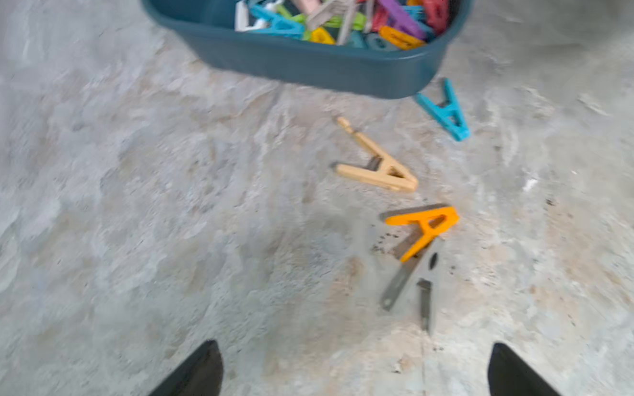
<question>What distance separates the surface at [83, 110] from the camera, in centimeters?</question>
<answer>31.0 centimeters</answer>
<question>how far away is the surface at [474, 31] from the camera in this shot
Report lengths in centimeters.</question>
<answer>25.0 centimeters</answer>
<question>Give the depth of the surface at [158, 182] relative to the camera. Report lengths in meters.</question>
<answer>0.274 meters</answer>
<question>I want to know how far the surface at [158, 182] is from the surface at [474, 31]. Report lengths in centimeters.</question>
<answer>28.6 centimeters</answer>
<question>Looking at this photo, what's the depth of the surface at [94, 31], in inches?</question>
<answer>13.2 inches</answer>
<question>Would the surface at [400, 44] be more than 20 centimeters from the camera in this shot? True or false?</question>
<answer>True</answer>
